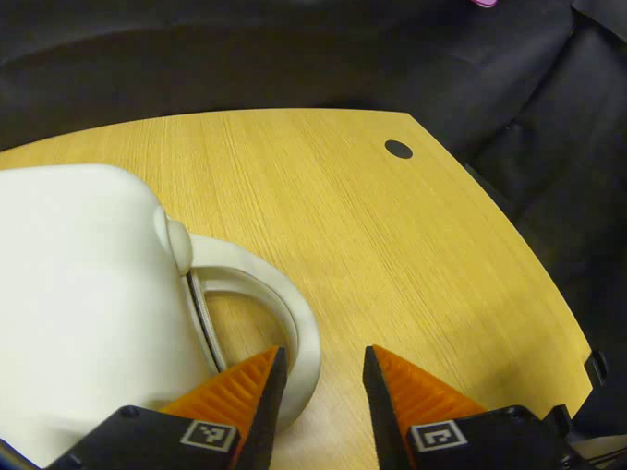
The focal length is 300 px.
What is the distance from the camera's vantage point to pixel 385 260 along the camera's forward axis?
32.6 cm

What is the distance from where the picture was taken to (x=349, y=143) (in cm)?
44.9

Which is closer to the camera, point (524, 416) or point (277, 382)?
point (524, 416)

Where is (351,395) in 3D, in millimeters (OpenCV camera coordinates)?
(31, 163, 224)

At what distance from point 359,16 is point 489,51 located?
12.80 inches

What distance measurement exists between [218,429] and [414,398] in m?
0.071

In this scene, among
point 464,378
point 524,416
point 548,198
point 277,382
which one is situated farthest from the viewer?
point 548,198

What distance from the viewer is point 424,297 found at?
0.306 m

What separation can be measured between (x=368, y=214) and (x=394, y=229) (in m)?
0.039

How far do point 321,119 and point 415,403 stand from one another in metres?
0.493

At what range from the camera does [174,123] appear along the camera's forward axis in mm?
389

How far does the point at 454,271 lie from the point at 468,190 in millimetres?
204

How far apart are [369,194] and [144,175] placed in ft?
0.982

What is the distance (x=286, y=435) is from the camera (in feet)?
0.625

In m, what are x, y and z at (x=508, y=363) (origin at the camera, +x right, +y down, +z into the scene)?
(0.236, 0.183, 0.269)

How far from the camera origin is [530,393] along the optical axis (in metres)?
0.244

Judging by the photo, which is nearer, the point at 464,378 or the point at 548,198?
the point at 464,378

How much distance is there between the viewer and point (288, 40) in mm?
346

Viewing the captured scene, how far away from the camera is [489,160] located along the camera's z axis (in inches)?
27.38

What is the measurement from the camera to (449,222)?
1.290ft

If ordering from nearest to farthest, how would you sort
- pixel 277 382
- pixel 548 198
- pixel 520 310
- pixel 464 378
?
pixel 277 382 < pixel 464 378 < pixel 520 310 < pixel 548 198

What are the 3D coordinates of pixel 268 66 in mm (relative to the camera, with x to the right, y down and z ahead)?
(-75, -294, 382)
